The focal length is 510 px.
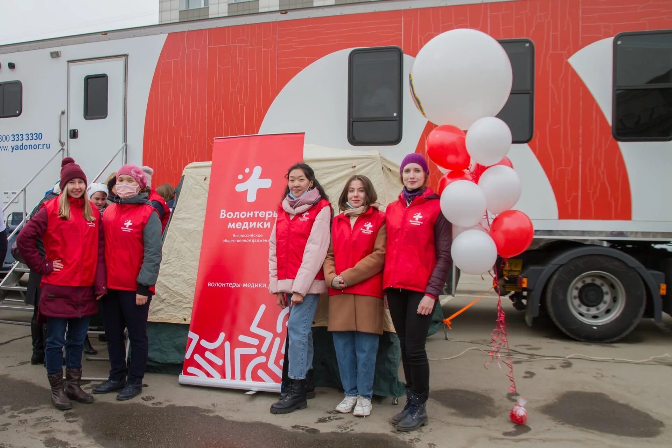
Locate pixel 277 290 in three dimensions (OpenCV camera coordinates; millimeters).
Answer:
(-428, 482, 3717)

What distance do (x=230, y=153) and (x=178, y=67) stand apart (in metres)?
2.52

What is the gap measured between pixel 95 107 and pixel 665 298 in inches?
288

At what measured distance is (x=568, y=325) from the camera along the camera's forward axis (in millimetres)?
5668

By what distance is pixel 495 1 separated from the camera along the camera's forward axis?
5.55 m

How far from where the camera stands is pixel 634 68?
17.7 feet

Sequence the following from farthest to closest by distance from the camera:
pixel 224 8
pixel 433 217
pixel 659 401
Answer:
pixel 224 8 → pixel 659 401 → pixel 433 217

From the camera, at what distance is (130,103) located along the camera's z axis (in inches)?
260

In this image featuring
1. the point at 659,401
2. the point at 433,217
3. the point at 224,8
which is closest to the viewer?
the point at 433,217

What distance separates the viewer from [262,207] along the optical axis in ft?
14.1

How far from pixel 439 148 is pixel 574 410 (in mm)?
2221

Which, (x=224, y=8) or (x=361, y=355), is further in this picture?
(x=224, y=8)

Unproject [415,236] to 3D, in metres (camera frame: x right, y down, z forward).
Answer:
(0.52, 0.08, 3.34)

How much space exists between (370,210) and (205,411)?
6.15ft

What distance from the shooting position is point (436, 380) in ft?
14.6

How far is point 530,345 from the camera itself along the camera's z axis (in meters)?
5.66

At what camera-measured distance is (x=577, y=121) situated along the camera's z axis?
5.45 meters

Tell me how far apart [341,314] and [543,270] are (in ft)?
10.2

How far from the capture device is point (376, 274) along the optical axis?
140 inches

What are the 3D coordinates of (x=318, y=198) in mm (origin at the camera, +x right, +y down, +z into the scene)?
(-130, -187, 3770)

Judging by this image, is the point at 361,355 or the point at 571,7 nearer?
the point at 361,355

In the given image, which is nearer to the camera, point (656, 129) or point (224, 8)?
point (656, 129)

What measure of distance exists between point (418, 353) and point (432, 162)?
286 cm
